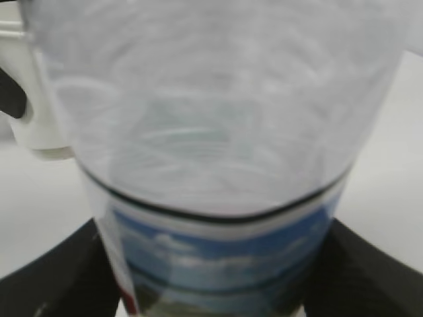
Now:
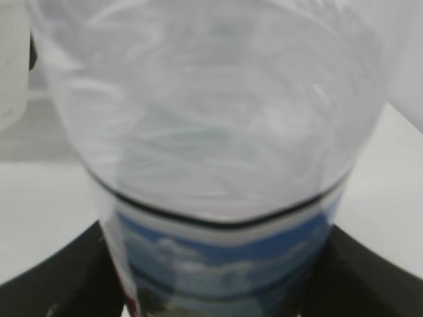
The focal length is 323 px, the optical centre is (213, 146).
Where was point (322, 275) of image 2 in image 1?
on the gripper
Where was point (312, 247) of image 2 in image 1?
on the gripper
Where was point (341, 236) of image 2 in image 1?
on the gripper
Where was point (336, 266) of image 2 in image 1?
on the gripper
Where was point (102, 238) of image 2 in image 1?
on the gripper
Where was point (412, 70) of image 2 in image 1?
out of view
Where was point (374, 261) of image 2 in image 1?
on the gripper
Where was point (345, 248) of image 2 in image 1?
on the gripper
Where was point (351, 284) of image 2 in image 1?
on the gripper
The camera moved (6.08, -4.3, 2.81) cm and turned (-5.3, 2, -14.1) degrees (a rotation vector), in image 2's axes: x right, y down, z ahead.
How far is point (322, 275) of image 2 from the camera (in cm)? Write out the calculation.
Same point in image 1: it moves with the camera, so can't triangulate
Depth by eye ≈ 8.1 cm
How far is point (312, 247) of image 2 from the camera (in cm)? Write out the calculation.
Same point in image 1: it moves with the camera, so can't triangulate
Depth by eye ≈ 8.7 cm
